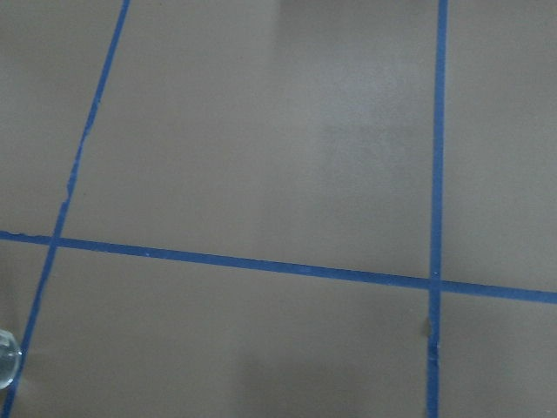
depth of the spot at (179,285): 412 millimetres
estimated depth of the spot at (369,218): 403 millimetres
camera-to-spot at (174,390) distance: 383 millimetres
the spot at (72,225) observed depth: 450 millimetres
distance between the spot at (179,285) and the spot at (369,218): 204 millimetres
